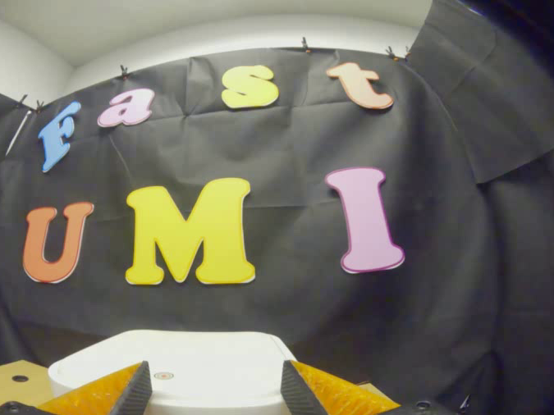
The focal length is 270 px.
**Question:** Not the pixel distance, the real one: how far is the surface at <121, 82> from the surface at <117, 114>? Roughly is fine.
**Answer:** Approximately 24 centimetres.

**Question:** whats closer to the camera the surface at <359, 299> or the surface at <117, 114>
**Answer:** The surface at <359, 299>.

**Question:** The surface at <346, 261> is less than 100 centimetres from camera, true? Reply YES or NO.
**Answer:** YES.

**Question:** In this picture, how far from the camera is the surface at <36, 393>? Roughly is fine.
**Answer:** Approximately 28 centimetres.

